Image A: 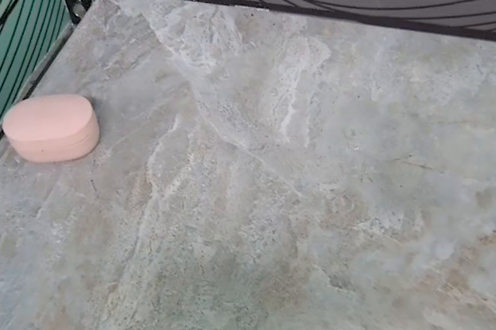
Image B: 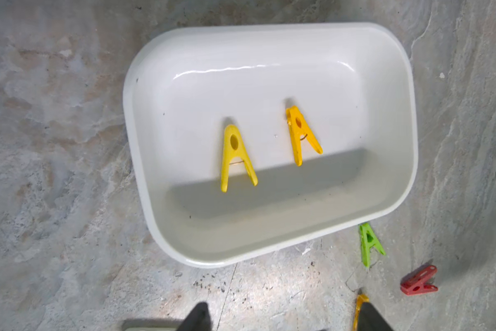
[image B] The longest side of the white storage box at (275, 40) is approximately 24.8 cm.
